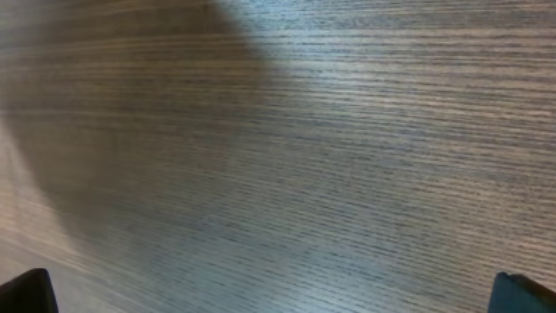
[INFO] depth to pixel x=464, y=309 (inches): 6.6
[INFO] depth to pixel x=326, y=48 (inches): 7.0
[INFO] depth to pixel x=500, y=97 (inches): 5.8
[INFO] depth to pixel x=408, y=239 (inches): 6.9
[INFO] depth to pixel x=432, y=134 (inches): 6.4
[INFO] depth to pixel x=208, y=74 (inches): 8.5
